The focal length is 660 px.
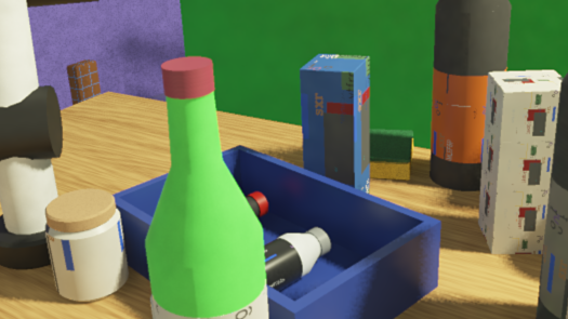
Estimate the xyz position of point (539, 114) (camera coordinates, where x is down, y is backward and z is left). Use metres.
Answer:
(-0.045, -0.670, -0.252)

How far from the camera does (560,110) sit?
0.526 meters

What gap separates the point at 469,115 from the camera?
833mm

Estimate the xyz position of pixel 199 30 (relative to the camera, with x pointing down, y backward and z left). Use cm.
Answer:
(-29.6, -150.1, 19.4)

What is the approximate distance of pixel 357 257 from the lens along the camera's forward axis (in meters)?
0.736

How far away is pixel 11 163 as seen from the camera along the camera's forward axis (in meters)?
0.710

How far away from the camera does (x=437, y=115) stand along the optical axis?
2.827 ft

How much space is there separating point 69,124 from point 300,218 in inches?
22.48

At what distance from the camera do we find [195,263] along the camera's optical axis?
39.5 cm

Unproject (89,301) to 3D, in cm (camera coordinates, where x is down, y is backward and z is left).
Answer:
(14.7, -68.1, 20.2)

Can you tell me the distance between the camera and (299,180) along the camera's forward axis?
776mm

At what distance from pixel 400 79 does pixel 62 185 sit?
667 mm

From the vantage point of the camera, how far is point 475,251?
0.745 meters

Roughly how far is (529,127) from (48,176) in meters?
0.520

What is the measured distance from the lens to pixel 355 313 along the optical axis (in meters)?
0.594
